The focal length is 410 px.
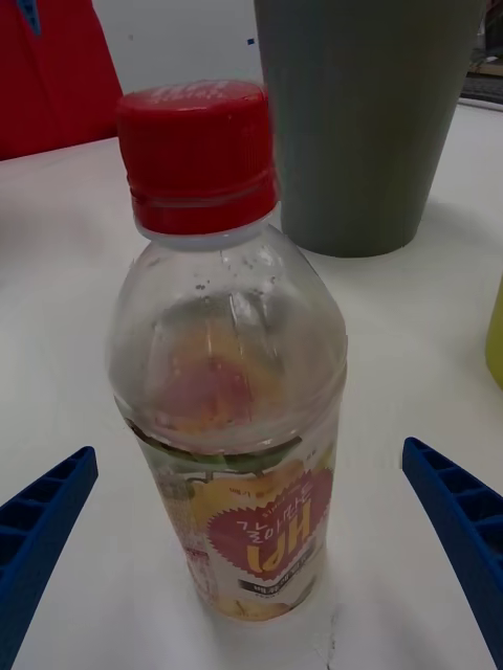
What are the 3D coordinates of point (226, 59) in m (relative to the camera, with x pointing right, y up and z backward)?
(-0.076, 1.058, -1.541)

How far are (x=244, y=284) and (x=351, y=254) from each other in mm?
362

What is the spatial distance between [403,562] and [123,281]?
348 millimetres

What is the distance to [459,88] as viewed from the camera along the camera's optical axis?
0.343 m

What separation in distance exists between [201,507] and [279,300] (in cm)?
6.6

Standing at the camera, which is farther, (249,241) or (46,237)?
(46,237)

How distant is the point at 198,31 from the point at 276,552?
1.780 metres

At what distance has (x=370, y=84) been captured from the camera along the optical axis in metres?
0.311

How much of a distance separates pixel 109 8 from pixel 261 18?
1372 millimetres

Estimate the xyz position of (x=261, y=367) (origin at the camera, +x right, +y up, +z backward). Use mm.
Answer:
(3, -7, -93)

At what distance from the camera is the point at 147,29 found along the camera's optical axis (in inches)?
55.28

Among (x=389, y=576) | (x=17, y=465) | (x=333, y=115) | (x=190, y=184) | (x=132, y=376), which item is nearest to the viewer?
(x=190, y=184)

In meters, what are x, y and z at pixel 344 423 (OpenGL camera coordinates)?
(0.064, -0.056, -0.272)

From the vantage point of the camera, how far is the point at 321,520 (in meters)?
0.155

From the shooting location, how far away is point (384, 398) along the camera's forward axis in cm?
28.5

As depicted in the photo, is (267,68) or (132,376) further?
(267,68)

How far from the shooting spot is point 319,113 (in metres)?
0.338

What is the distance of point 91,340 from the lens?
1.157 feet

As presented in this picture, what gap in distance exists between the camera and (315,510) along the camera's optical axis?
143mm

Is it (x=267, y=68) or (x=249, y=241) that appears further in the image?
(x=267, y=68)

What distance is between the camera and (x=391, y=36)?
0.288 m

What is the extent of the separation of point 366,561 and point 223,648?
7.9cm

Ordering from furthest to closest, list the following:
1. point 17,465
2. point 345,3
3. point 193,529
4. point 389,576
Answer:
1. point 345,3
2. point 17,465
3. point 389,576
4. point 193,529
